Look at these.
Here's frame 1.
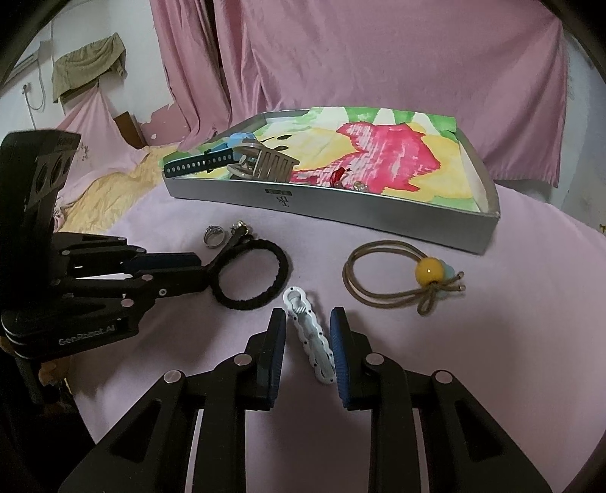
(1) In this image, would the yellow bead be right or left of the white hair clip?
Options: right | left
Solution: right
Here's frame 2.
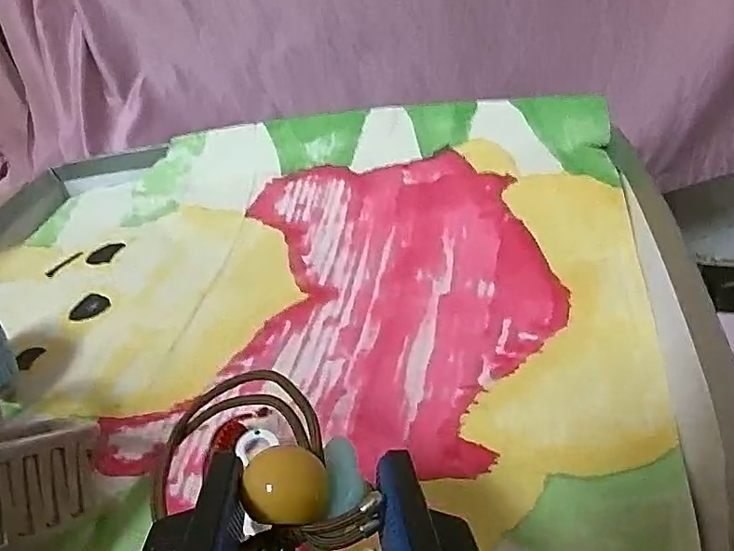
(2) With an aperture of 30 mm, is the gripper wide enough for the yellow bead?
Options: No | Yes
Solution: Yes
